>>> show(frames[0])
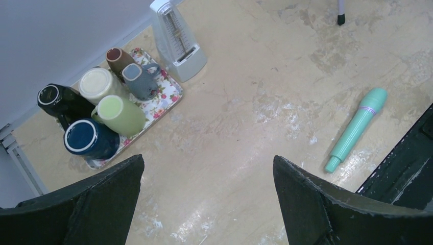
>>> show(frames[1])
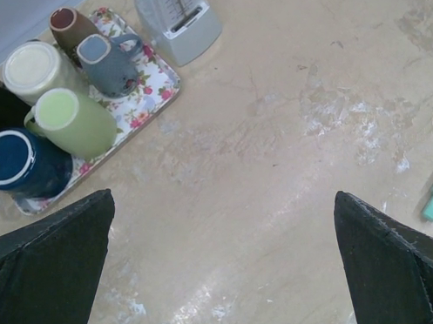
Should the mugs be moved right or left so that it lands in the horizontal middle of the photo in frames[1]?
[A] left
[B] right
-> B
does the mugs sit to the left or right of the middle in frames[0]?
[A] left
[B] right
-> A
